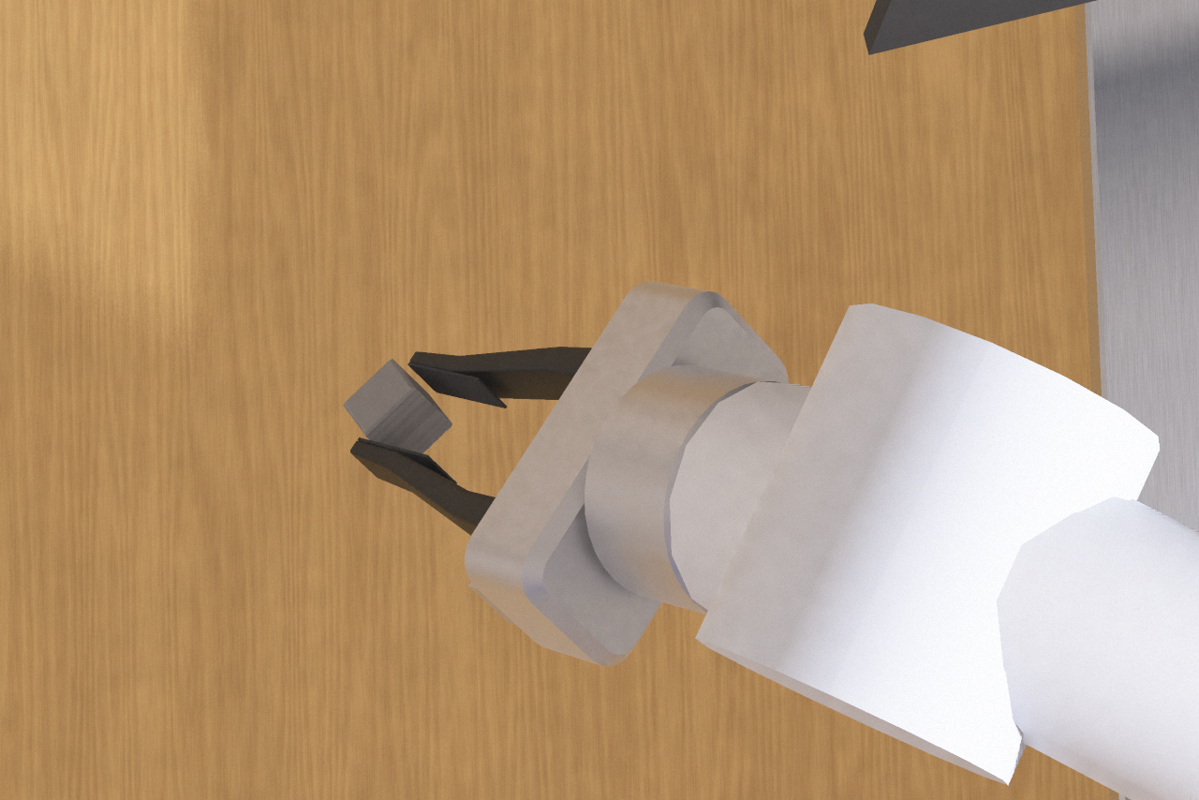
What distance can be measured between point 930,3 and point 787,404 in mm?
200

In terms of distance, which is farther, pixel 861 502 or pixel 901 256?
pixel 901 256

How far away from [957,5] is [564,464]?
22.7 cm

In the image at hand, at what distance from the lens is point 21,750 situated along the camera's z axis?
74.33 inches

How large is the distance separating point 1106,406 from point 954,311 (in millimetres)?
1031

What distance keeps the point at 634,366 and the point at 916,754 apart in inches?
36.48

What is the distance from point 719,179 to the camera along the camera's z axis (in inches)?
75.67

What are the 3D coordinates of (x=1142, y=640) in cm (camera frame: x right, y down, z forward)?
(14.6, 6.5, 86.7)

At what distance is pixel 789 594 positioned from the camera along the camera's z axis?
885 mm

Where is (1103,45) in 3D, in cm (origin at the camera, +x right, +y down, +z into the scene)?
(19.4, -13.6, 123.5)

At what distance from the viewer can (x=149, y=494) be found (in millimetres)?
1903

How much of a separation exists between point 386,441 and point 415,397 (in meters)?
0.019

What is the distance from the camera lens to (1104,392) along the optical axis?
1.222m

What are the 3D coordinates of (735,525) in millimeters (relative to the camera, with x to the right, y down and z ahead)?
(39, 36, 931)

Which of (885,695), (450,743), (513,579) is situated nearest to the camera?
(885,695)

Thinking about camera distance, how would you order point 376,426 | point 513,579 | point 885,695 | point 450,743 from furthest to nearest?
point 450,743
point 376,426
point 513,579
point 885,695

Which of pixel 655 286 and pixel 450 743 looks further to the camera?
pixel 450 743

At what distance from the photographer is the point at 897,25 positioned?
1.108 metres

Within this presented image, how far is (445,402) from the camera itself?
75.14 inches

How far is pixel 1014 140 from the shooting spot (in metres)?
1.924

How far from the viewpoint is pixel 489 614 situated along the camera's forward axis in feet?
6.221

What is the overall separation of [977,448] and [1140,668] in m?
0.074

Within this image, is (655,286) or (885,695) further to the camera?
(655,286)
